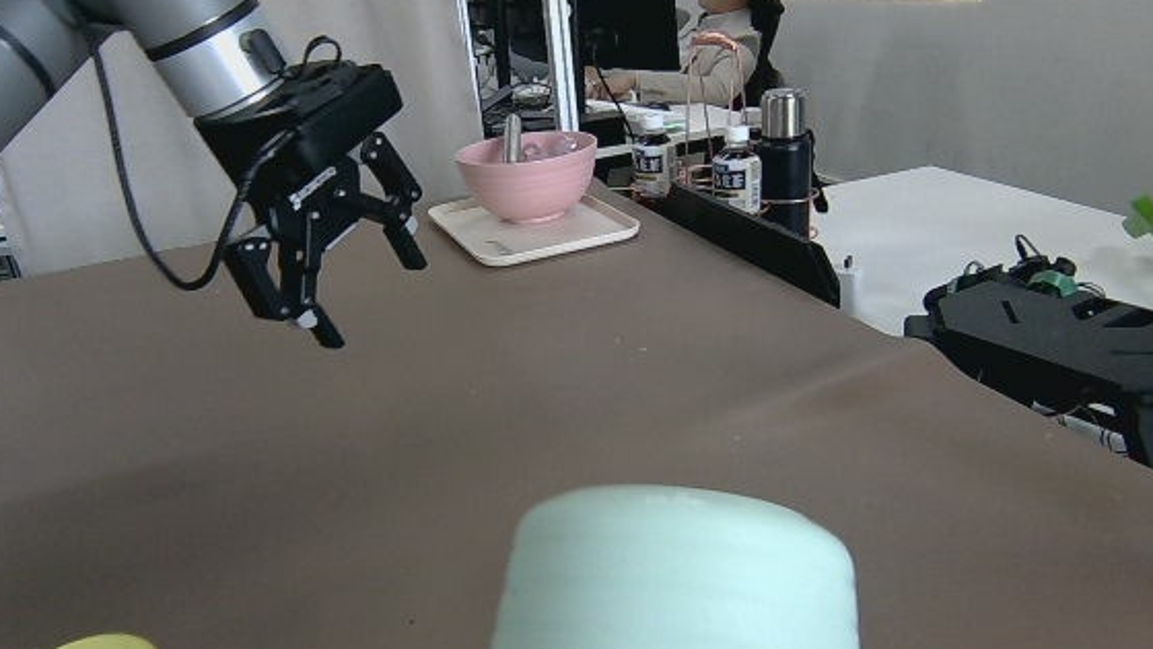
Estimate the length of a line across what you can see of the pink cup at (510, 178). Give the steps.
True span: about 17.3 cm
Endpoints: (464, 178), (591, 178)
Apparent span = 591 - 464 = 127 px
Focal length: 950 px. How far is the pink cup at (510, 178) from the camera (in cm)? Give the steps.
Depth = focal length * true span / apparent span = 950 * 17.3 / 127 = 129.4 cm
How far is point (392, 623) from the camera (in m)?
0.566
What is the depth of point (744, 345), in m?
0.880
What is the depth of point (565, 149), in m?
1.366
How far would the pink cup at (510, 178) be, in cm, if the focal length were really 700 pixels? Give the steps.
Depth = focal length * true span / apparent span = 700 * 17.3 / 127 = 95.4 cm
